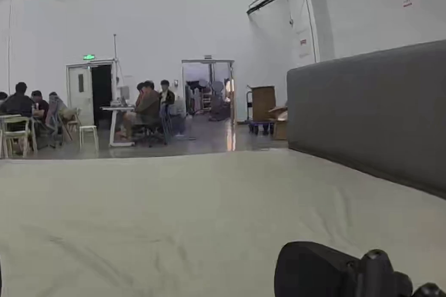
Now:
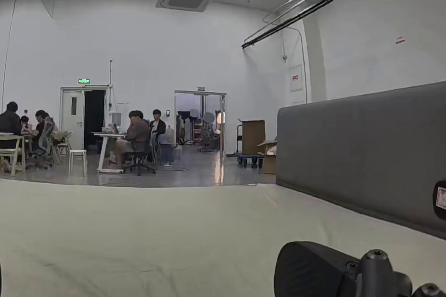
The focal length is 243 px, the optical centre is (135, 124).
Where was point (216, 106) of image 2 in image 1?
[225, 73]
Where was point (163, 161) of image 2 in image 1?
[174, 131]
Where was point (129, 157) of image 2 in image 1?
[140, 130]
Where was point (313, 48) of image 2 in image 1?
[320, 12]
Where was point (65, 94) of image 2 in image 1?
[71, 72]
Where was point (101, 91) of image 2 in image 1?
[107, 66]
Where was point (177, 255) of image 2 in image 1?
[187, 223]
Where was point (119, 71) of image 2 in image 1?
[124, 45]
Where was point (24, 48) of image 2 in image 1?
[26, 30]
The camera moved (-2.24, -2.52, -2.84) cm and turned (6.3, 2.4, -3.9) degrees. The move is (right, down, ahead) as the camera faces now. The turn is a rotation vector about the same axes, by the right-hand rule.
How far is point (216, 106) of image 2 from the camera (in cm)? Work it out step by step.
In image 1: (225, 73)
Lens distortion: too large to triangulate
Estimated depth ≈ 757.8 cm
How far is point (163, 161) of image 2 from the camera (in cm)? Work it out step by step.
In image 1: (174, 131)
Lens distortion: small
Corrected for the turn = (174, 131) rotated by (-6.3, -2.4, 3.9) degrees = (162, 160)
Disparity in x = 162 - 163 = -1 px, too small to triangulate
Estimated depth ≈ 610.6 cm
